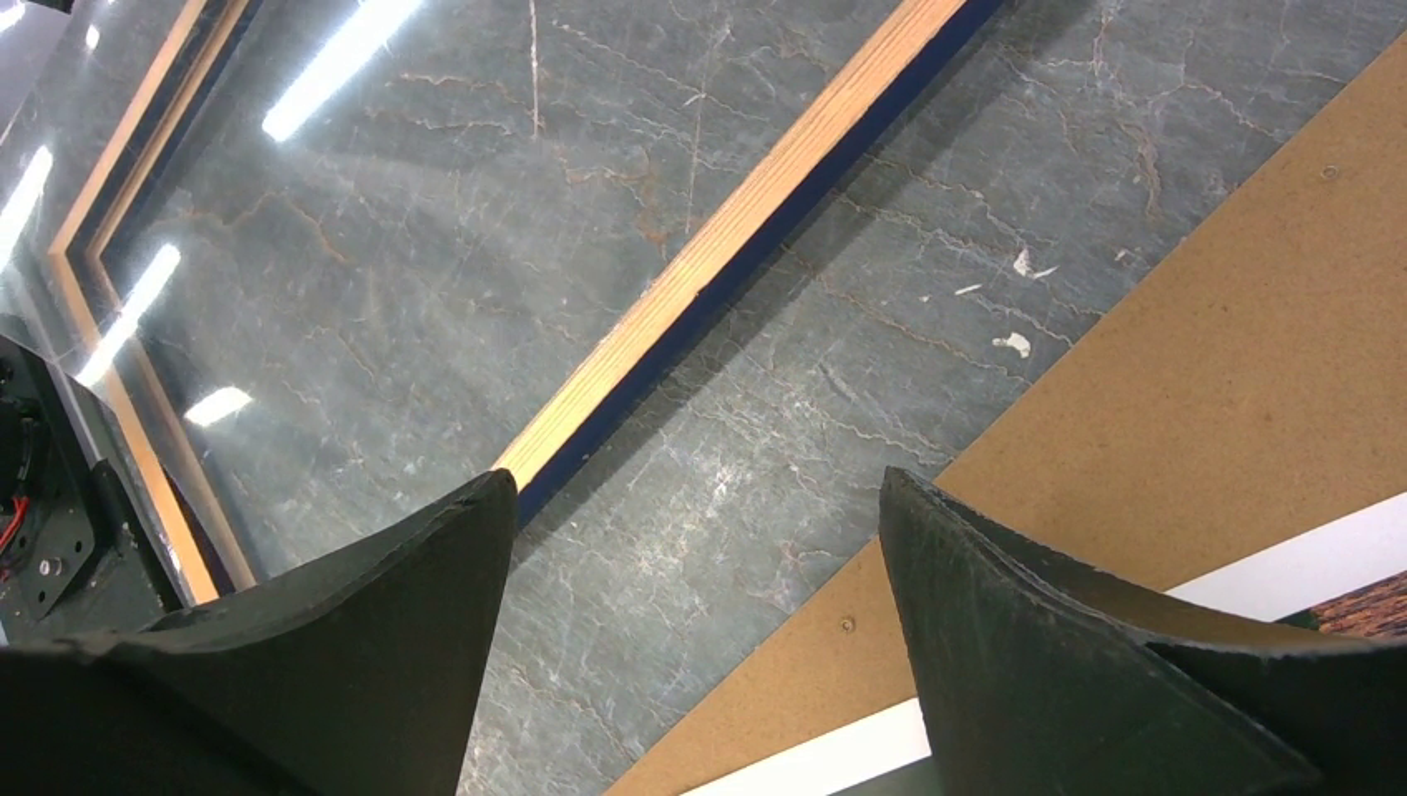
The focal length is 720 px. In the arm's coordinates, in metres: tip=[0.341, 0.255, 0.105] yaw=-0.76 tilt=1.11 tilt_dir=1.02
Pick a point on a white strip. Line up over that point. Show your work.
White strip: pixel (1336, 559)
Going straight down, the gripper lands at: (809, 500)
Offset right in the image ≈ 0.135 m
Offset up in the image ≈ -0.017 m
Image right, in the arm's axes = (cos(yaw), sin(yaw)) = (cos(-0.76), sin(-0.76)) = (0.725, -0.689)
Image up, in the arm's axes = (-sin(yaw), cos(yaw)) = (0.689, 0.725)
Move = offset right · image right + offset up · image up = 0.135 · (0.725, -0.689) + (-0.017) · (0.689, 0.725) = (0.086, -0.105) m
Goal = tip + move = (0.341, 0.255) + (0.086, -0.105) = (0.427, 0.150) m
Length of the move = √(0.086² + (-0.105)²) = 0.136 m
Lined up before moving (within 0.02 m)? 0.136 ≥ 0.02, so no
